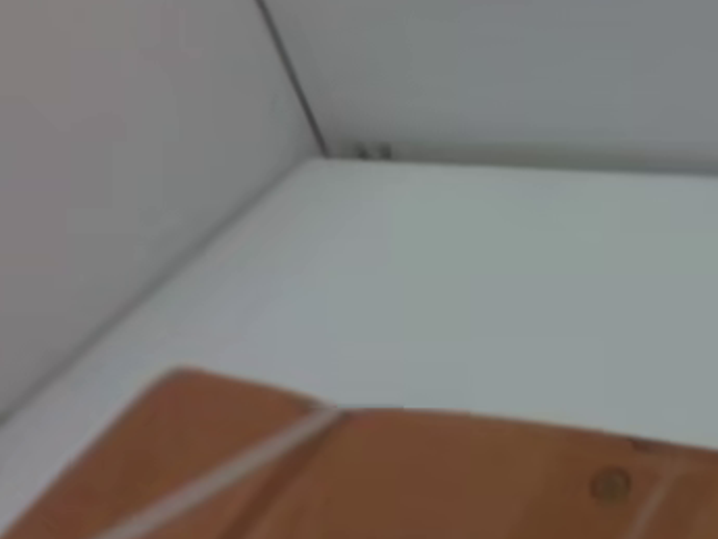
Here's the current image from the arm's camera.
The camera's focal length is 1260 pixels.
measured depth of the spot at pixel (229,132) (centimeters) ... 99
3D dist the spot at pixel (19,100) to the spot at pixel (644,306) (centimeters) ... 45
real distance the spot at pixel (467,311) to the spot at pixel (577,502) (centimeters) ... 21
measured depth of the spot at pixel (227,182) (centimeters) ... 100
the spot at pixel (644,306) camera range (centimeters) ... 67
